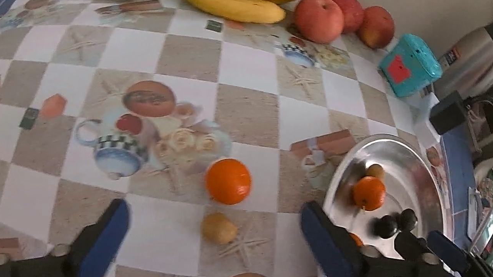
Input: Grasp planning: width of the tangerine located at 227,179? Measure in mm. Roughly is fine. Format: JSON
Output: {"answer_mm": 35}
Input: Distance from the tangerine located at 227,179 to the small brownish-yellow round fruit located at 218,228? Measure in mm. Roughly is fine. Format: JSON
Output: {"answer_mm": 37}
